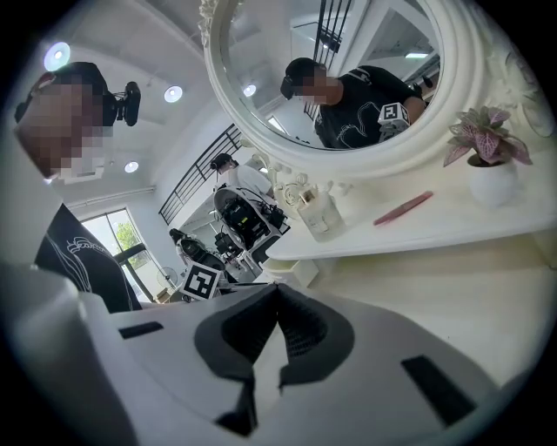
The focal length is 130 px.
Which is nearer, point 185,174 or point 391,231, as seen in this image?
point 391,231

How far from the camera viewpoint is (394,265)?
6.98 inches

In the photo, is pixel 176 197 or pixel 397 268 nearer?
pixel 397 268

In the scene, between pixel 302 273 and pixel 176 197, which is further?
pixel 176 197

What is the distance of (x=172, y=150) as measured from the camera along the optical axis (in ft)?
12.394

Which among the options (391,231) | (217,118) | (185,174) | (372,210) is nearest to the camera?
(391,231)

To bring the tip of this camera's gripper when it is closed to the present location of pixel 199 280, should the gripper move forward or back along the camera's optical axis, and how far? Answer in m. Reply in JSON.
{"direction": "forward", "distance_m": 0.104}

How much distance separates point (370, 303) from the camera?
0.161 metres

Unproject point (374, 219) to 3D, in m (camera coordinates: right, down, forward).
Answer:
(0.152, -0.001, 0.181)

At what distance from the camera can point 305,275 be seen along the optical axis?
0.259 m

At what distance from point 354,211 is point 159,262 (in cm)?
614.1

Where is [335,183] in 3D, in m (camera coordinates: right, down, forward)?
(0.120, -0.077, 0.256)

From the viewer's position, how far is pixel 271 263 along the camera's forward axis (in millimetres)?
364

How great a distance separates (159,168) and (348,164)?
21.556ft

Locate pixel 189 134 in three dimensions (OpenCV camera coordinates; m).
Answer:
(-3.072, -2.978, 3.567)

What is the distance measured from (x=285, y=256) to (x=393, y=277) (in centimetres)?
21.6

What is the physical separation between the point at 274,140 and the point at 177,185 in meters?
5.618

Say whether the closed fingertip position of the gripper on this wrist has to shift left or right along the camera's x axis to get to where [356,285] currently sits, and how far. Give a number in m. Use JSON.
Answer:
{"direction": "right", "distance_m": 0.150}

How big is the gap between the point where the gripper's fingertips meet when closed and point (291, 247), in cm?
21.3

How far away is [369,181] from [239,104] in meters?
0.387

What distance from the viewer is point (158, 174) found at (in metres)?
4.173

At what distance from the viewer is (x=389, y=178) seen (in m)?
0.172

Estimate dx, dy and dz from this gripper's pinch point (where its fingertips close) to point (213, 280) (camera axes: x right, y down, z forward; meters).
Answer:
(-0.113, 0.059, 0.112)

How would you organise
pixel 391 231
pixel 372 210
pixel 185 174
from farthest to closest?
pixel 185 174, pixel 372 210, pixel 391 231

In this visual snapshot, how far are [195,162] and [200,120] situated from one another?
1451 millimetres

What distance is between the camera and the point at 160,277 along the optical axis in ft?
12.472

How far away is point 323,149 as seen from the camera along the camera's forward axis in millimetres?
239
